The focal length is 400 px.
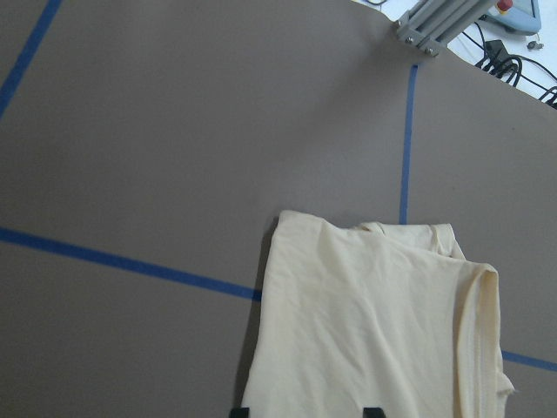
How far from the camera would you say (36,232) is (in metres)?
0.31

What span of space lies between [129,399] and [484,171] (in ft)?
1.60

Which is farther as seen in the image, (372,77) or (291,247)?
(372,77)

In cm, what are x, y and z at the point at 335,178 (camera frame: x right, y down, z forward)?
(6.1, -3.5, 43.5)

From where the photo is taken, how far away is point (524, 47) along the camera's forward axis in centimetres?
85.4

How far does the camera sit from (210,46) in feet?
1.37

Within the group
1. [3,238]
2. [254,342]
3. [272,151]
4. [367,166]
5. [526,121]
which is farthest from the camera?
[526,121]

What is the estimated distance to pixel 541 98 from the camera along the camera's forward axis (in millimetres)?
803

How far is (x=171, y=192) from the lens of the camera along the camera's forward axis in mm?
359

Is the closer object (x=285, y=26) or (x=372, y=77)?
(x=285, y=26)

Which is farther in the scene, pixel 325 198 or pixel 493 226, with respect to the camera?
pixel 493 226

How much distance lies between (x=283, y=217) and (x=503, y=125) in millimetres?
391

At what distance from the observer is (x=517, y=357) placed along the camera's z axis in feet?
1.55

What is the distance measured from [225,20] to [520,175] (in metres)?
0.44

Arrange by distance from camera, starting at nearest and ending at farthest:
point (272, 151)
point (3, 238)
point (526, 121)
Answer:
point (3, 238) < point (272, 151) < point (526, 121)

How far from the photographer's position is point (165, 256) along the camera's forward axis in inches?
13.45

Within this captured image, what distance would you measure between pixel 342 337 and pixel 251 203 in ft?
0.50

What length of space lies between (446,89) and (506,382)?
373mm

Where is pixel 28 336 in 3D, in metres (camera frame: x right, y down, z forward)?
(-0.179, 0.089, 0.288)

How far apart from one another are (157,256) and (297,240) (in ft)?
0.42

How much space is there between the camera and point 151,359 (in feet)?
1.03

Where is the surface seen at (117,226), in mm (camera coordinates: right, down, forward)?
(-133, 13, 333)

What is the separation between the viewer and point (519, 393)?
45.8cm
